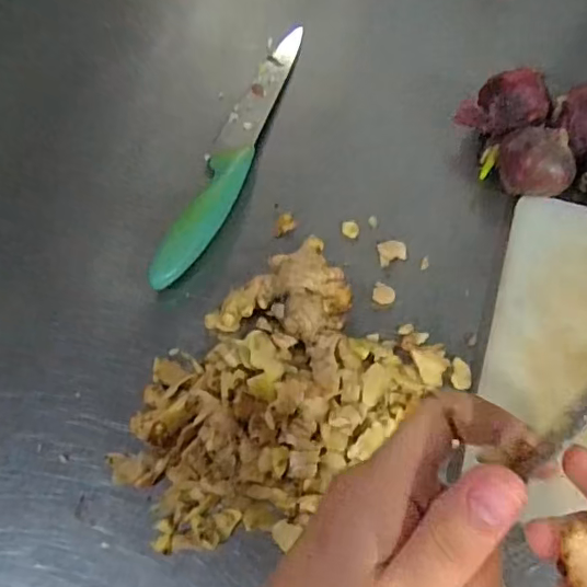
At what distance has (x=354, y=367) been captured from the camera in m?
0.388

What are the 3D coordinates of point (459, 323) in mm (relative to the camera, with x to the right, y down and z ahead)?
(116, 21, 427)

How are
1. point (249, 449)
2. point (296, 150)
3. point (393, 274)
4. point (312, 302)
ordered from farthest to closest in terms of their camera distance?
point (296, 150) > point (393, 274) > point (312, 302) > point (249, 449)

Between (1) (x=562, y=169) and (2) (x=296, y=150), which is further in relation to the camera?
(2) (x=296, y=150)

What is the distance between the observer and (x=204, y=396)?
0.377 meters

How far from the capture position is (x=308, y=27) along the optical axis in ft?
1.938

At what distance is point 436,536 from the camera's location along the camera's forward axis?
0.169 m

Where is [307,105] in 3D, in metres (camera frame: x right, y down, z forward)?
(0.012, -0.164, 0.531)

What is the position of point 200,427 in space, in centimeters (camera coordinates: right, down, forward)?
(-5.6, 8.1, 36.9)

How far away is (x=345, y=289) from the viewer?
1.372 ft

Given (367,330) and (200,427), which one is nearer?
(200,427)

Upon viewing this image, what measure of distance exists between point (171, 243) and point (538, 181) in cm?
27.3

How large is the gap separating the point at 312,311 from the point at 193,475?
126 millimetres

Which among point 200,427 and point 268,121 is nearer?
point 200,427

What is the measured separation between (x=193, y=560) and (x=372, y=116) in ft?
1.254

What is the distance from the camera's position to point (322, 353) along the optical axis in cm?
39.4

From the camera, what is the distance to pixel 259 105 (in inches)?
20.85

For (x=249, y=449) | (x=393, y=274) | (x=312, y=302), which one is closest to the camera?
(x=249, y=449)

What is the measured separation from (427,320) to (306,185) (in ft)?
0.487

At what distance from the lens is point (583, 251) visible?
17.97 inches

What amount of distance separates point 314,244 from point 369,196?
0.090 m

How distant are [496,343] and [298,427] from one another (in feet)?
0.498

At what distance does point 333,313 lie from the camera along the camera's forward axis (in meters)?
0.408
